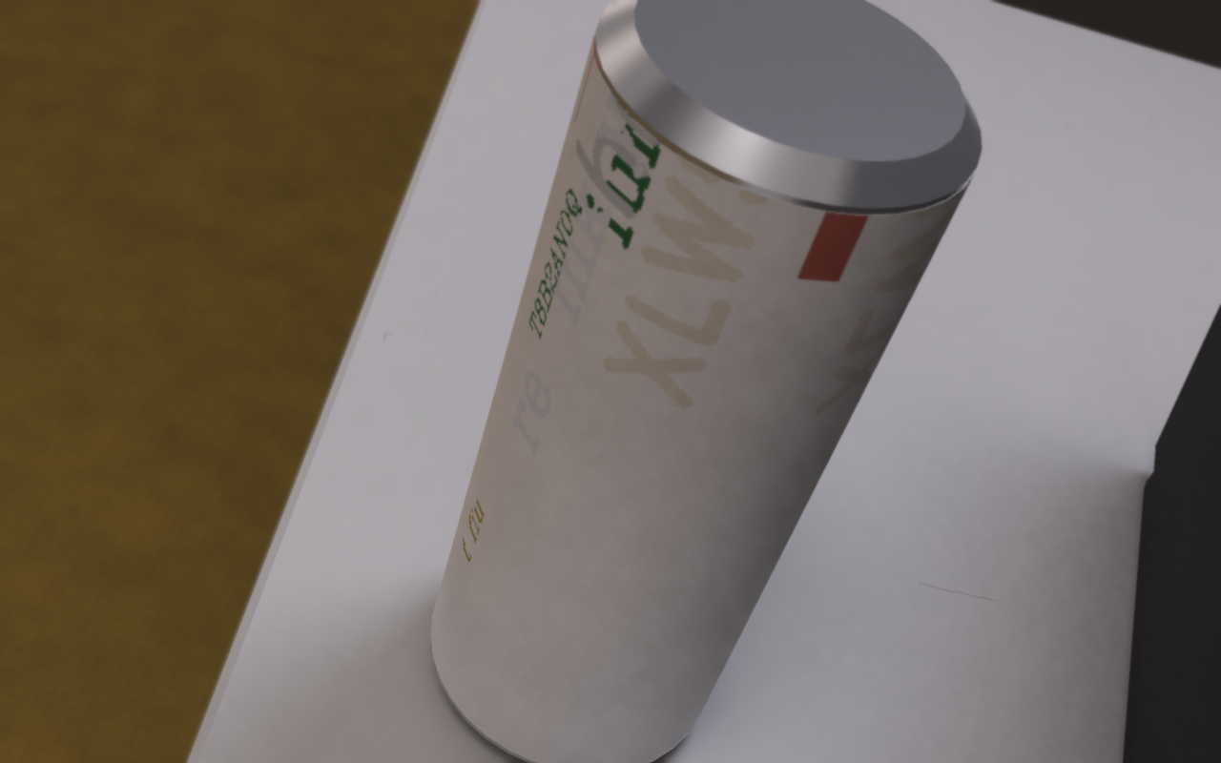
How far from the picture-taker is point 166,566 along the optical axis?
1.30 m

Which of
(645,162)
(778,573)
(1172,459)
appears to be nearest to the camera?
(645,162)

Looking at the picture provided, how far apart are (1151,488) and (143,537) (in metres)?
1.11

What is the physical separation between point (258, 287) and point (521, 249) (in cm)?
126.2

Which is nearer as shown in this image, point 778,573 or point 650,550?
point 650,550

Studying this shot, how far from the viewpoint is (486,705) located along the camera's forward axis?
0.847ft

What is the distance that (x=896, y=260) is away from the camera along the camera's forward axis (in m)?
0.19

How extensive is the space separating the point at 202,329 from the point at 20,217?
0.786ft

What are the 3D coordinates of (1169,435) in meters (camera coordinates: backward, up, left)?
(-0.350, -0.012, -0.129)

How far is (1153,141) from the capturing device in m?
0.49

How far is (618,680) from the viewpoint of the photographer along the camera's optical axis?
24.4 centimetres

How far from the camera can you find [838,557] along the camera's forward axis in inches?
12.68

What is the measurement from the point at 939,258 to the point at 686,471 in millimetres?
223

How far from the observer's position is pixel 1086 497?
1.171 ft

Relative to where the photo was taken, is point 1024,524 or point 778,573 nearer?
point 778,573

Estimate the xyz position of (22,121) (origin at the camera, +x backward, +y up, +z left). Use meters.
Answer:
(-1.681, 0.289, 0.654)

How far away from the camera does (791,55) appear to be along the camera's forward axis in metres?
0.20
